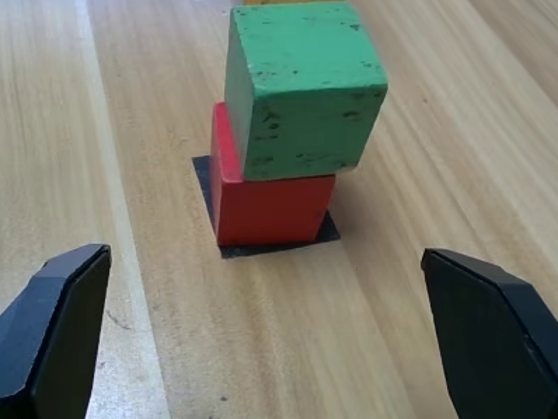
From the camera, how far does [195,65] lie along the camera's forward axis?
27.0 cm

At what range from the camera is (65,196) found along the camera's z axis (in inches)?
8.37

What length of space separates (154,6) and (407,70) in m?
0.135

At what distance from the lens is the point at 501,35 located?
1.040ft

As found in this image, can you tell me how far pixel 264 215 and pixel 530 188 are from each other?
0.125 m

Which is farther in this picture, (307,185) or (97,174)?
(97,174)

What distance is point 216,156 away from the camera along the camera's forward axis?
0.650 feet

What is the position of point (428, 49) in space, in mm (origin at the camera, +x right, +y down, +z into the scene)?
(77, -83, 302)

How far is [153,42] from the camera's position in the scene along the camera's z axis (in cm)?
27.5

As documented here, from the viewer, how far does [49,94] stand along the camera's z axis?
0.800ft

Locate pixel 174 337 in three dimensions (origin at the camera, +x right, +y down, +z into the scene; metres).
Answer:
(-0.036, 0.043, 0.184)

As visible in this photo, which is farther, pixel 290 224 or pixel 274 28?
pixel 290 224

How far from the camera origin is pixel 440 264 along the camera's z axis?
12.5 cm

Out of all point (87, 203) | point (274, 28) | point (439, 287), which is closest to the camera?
point (439, 287)

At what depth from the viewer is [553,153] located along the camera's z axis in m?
0.265

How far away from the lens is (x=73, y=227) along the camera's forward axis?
204 millimetres

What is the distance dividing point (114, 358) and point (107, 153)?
0.092m

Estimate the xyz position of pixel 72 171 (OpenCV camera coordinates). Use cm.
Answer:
(-8.5, -1.6, 22.0)

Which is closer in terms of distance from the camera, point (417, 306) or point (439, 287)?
point (439, 287)

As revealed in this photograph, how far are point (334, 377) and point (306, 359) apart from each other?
1.1cm

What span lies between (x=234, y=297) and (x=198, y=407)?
42 millimetres

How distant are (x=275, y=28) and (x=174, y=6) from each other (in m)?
0.148

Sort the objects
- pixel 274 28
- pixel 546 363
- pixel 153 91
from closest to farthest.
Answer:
pixel 546 363 < pixel 274 28 < pixel 153 91
